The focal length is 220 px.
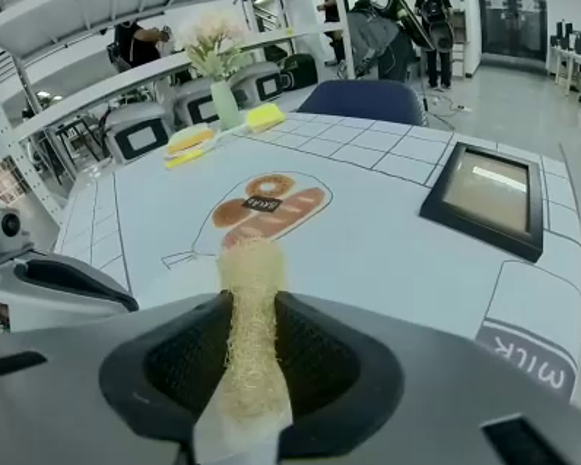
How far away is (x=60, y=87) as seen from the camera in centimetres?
237.3

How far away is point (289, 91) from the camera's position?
1.368 metres

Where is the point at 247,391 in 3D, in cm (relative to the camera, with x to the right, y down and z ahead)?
(-1.9, 8.4, 10.6)

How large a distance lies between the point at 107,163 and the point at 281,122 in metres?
1.105

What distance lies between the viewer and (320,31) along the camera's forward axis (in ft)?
3.383

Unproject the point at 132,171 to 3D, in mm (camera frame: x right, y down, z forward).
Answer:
(-388, -137, 440)

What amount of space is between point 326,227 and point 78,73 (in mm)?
5815

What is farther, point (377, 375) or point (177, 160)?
point (177, 160)

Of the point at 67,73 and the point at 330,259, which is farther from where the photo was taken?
the point at 67,73

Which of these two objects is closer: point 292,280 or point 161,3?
point 292,280

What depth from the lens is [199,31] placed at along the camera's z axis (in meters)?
0.290

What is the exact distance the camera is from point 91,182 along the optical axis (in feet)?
2.465

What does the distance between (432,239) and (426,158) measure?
0.141m

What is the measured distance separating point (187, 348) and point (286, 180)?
247mm

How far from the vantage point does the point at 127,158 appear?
2.662 feet

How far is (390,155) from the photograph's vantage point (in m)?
0.286

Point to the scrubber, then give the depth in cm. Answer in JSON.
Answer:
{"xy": [254, 325], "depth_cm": 10.7}

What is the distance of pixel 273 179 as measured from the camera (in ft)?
0.980
